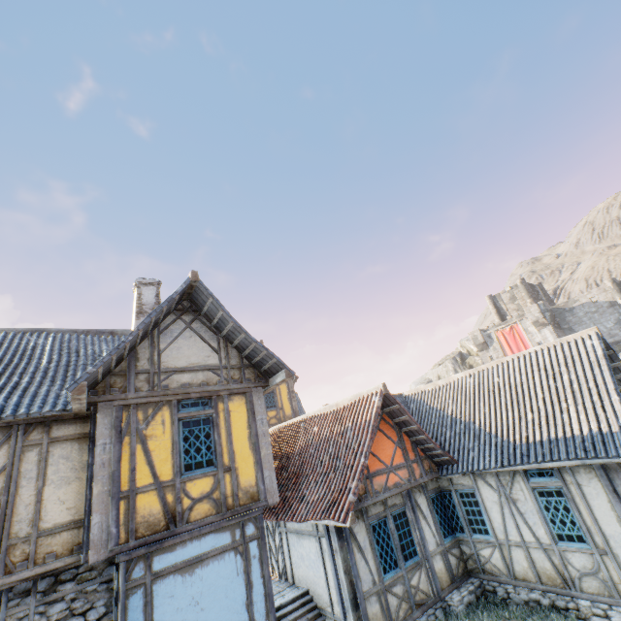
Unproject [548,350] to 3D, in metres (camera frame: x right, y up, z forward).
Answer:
(7.60, -1.28, 9.91)

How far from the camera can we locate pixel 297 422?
1349 cm

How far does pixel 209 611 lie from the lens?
6.34 metres

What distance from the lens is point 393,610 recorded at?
8.07 meters

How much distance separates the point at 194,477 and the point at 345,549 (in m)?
4.42

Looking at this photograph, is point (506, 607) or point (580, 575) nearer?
point (580, 575)

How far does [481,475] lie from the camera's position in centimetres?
961

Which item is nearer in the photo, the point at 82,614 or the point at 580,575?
the point at 82,614

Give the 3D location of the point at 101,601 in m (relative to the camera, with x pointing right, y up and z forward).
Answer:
(-4.50, -6.26, 6.69)

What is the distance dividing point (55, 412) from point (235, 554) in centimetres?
509

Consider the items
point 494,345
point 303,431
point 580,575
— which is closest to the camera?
point 580,575

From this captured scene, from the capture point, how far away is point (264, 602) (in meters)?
6.90

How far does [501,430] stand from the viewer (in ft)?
31.2

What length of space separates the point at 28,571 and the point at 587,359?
14.0 m

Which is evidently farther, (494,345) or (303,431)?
(494,345)

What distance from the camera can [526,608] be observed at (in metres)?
8.29

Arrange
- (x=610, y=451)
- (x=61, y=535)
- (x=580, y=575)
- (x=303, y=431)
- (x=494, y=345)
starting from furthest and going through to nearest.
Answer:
(x=494, y=345), (x=303, y=431), (x=580, y=575), (x=610, y=451), (x=61, y=535)

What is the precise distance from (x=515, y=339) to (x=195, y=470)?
140 ft

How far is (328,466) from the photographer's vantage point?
961 cm

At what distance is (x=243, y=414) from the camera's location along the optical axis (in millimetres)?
8602

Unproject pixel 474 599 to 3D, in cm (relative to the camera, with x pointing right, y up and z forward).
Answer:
(463, -813, 875)

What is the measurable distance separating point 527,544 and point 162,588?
9.22m

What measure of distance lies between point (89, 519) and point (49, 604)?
6.17 feet
